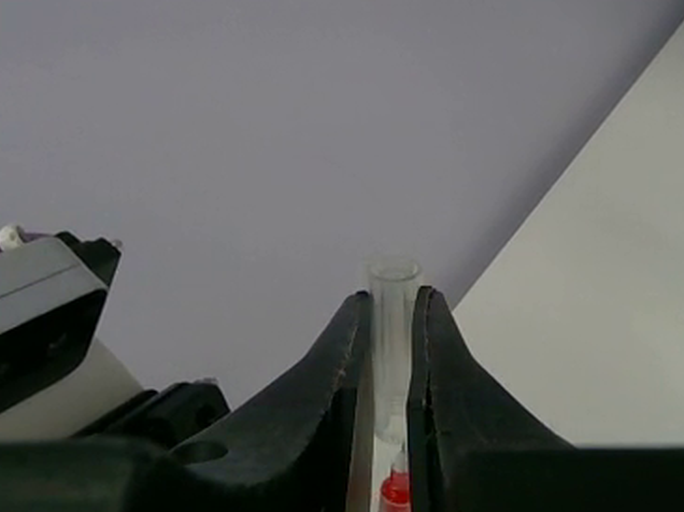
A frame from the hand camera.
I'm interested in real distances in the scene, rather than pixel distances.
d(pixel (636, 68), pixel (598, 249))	21.8 cm
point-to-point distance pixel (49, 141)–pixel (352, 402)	53.4 cm
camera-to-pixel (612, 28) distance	65.9 cm
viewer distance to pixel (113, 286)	61.5 cm
